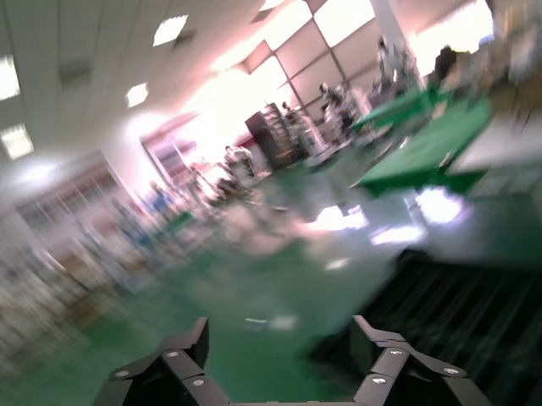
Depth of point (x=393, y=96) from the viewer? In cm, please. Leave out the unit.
528.5
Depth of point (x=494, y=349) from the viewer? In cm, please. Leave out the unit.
42.1
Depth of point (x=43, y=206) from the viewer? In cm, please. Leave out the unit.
657.7
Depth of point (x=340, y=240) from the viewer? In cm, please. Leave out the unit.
339.0
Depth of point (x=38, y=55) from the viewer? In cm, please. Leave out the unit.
405.8
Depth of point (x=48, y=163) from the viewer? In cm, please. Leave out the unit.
669.8
